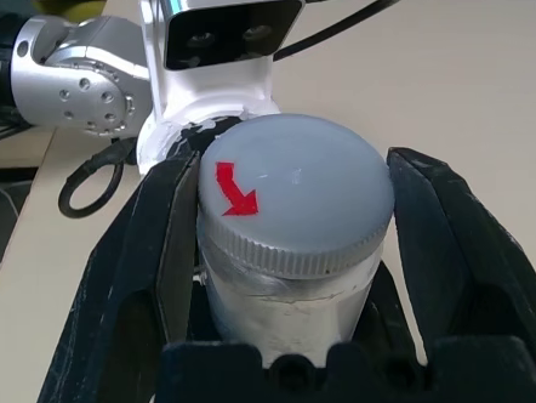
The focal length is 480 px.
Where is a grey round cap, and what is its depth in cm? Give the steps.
Pixel: (296, 192)
Opposite edges: (200, 196), (393, 196)
Span in the image = 393 - 200 = 193 px
True span ~ 4.9 cm
Distance from the camera = focal length * true span / span in the image = 480 * 4.9 / 193 = 12.2 cm
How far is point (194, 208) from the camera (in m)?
0.123
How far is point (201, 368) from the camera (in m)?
0.062
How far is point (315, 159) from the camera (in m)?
0.128
